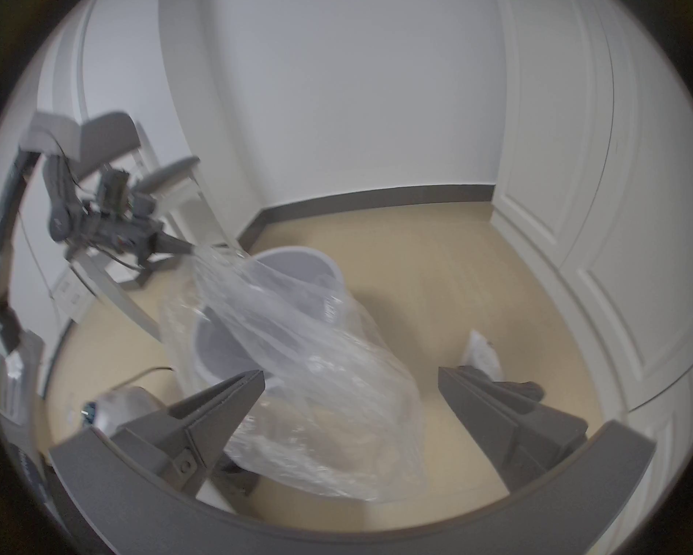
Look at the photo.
I want to know how far the point at [293, 113] is from the camera. Reply in plain English. It's 23.5 inches away.
how far away is the point at [409, 278] from the camera in this shot
Reply in plain English. Its depth is about 21.3 inches.
Hey, which is nearer the camera, the point at [433, 118] or the point at [452, 163]? Reply in plain English. The nearer one is the point at [433, 118].
